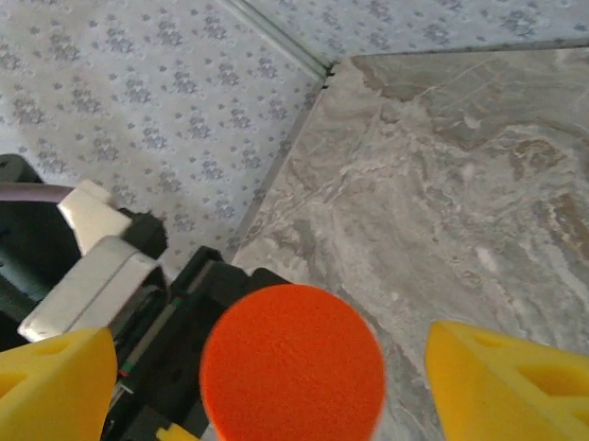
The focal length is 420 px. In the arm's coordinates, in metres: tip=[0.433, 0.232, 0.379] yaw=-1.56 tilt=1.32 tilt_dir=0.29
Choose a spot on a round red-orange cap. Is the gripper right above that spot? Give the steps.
Round red-orange cap: at (293, 366)
Spot straight below the gripper: (353, 373)
Offset right in the image ≈ -0.012 m
Offset up in the image ≈ 0.002 m
Image right, in the arm's axes = (cos(yaw), sin(yaw)) = (cos(-1.56), sin(-1.56)) = (0.011, -1.000)
Image up, in the arm's axes = (-sin(yaw), cos(yaw)) = (1.000, 0.011)
Move = offset right · image right + offset up · image up = -0.012 · (0.011, -1.000) + 0.002 · (1.000, 0.011) = (0.002, 0.012) m
Goal = tip + move = (0.433, 0.232) + (0.002, 0.012) = (0.435, 0.244) m
Length of the move = √(0.002² + 0.012²) = 0.012 m
Lined up (within 0.02 m)? 0.012 < 0.02, so yes
